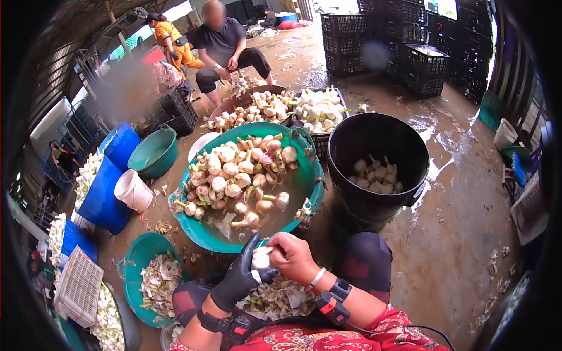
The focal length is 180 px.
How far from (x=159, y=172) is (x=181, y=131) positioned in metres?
0.45

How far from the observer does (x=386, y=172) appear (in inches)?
26.13

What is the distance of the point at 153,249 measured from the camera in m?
0.80

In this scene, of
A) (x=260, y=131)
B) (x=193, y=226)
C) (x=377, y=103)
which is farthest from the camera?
(x=377, y=103)

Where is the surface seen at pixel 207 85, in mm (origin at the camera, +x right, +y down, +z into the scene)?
(-633, -738, 1367)

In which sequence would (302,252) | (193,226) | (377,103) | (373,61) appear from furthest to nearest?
(373,61) > (377,103) > (193,226) > (302,252)

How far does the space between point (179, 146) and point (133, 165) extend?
0.50 m

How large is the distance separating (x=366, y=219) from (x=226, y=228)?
0.48 meters

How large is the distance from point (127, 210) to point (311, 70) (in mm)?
2215

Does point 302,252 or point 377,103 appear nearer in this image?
point 302,252

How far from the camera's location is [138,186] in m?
1.00

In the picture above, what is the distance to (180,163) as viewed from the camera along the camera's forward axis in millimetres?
1339

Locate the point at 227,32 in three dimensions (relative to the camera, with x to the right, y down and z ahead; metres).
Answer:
(-0.469, -1.234, 1.225)

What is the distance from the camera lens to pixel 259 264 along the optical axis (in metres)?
0.30

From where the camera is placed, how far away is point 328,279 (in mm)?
278

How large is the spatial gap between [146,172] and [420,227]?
1871mm

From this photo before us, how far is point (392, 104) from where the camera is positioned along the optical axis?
1185mm

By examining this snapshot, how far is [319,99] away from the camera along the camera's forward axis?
933 millimetres

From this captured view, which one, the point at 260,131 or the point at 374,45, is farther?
the point at 374,45

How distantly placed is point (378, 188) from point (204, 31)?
182.5 cm

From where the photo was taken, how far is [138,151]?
1.33 metres

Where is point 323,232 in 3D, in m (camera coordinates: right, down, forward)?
(0.198, 0.290, 0.766)

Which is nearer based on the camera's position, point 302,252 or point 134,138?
point 302,252
